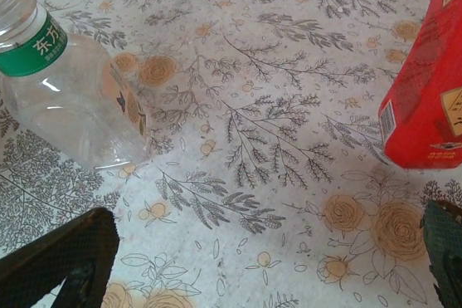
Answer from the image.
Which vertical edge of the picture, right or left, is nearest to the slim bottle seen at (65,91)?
left
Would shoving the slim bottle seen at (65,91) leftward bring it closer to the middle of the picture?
no
